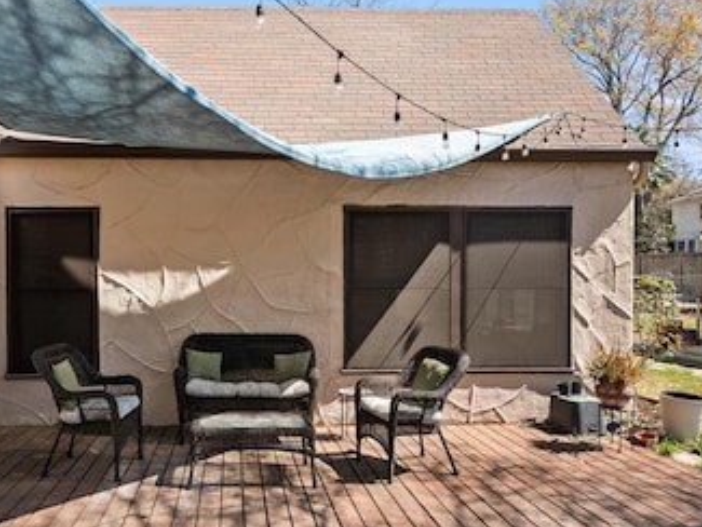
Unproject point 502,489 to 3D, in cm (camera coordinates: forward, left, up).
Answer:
(440, -98, -152)

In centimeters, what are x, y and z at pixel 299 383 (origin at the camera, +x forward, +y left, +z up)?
(521, 45, -100)

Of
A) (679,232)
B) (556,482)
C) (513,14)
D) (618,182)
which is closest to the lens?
(556,482)

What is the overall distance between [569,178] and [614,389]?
202 cm

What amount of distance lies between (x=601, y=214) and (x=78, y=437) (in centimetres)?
527

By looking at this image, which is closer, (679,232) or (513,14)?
(513,14)

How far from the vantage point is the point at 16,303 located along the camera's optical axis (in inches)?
217

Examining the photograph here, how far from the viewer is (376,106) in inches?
270

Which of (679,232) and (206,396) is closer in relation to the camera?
(206,396)

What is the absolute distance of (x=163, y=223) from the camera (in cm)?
574

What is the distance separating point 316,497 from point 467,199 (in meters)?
3.33

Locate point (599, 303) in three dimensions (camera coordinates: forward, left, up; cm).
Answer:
(646, -231, -39)

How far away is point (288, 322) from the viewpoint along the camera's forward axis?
5955mm

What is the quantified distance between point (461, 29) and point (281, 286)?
4.30 meters

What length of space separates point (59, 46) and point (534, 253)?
189 inches

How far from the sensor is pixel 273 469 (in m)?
4.54

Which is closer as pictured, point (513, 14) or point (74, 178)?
point (74, 178)

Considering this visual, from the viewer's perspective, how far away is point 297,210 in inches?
234

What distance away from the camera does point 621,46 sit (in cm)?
2021

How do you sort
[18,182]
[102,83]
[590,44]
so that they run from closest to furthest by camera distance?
[102,83]
[18,182]
[590,44]

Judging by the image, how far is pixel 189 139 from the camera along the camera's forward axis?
4125 millimetres

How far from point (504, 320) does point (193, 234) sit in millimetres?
3092

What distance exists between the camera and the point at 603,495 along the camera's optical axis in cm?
438
